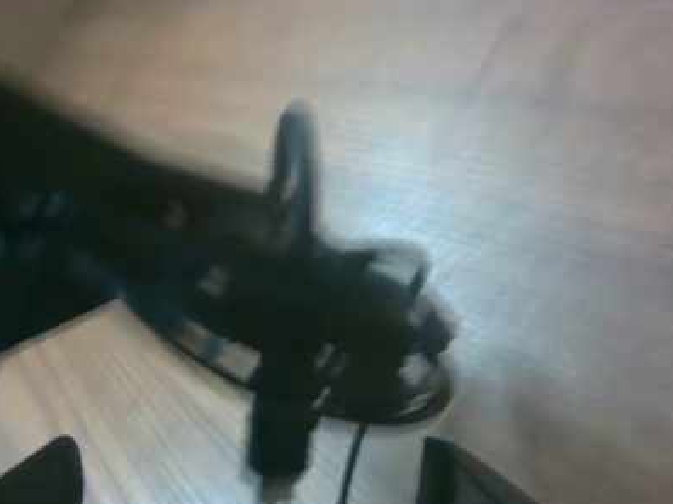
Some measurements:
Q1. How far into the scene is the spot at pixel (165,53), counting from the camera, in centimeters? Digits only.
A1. 47.8

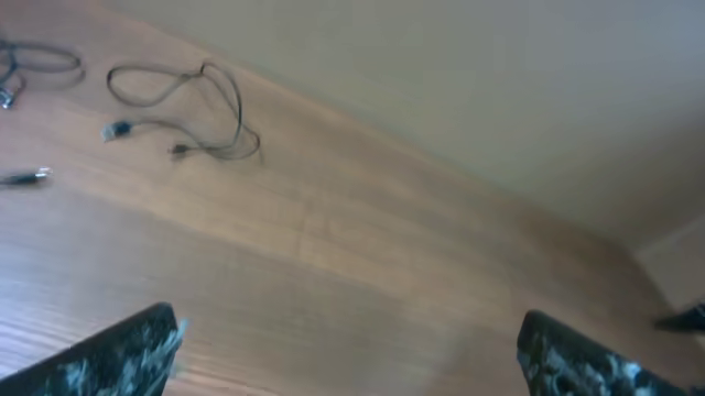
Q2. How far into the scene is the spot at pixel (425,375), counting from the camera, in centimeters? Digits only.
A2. 38.5

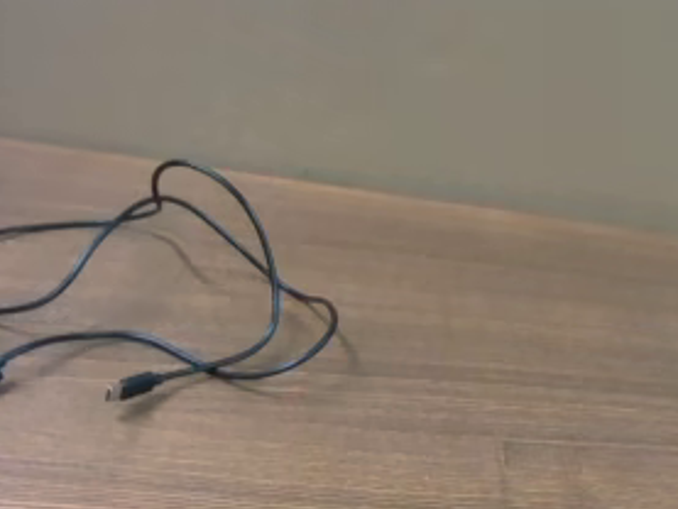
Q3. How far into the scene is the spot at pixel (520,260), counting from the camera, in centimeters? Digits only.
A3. 55.3

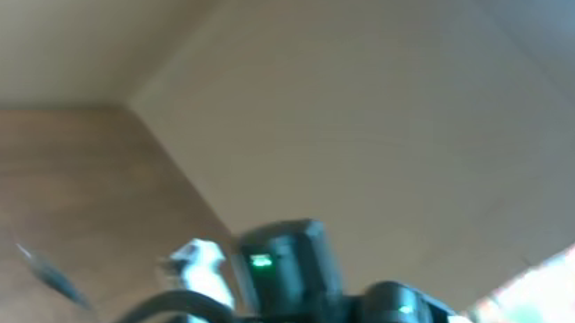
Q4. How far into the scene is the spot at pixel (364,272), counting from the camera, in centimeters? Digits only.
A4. 88.5

